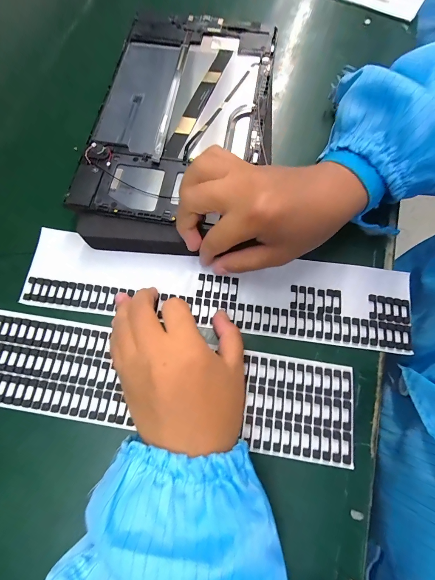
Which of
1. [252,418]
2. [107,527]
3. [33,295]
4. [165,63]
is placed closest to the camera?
[107,527]

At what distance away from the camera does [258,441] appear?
0.638 ft

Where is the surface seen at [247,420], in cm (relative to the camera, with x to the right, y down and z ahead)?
(2.1, 9.3, 19.7)

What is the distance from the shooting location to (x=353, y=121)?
192mm

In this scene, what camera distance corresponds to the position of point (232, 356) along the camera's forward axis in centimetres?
18.4

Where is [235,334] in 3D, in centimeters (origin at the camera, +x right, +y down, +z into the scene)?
(1.3, 3.2, 19.6)

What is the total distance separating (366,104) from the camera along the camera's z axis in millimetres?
183

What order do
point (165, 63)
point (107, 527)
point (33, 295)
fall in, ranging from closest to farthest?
point (107, 527)
point (33, 295)
point (165, 63)

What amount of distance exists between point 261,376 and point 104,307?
0.136 meters

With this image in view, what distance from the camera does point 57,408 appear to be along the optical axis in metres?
0.199

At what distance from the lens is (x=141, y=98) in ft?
0.840

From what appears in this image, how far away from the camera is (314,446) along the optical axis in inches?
7.63

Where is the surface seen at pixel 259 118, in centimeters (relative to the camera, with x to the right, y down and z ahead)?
(3.7, -15.4, 24.6)

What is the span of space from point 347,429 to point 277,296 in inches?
4.25

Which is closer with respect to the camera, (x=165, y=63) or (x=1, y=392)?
(x=1, y=392)

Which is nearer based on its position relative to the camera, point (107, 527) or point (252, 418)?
point (107, 527)

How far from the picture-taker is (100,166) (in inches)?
9.03

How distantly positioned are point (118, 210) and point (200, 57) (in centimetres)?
18.7

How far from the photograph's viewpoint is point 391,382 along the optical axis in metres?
0.227

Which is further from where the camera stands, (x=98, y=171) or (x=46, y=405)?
(x=98, y=171)

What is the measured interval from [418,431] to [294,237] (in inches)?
5.68

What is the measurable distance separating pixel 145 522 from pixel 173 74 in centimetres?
34.3

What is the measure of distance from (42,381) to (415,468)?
0.253 m
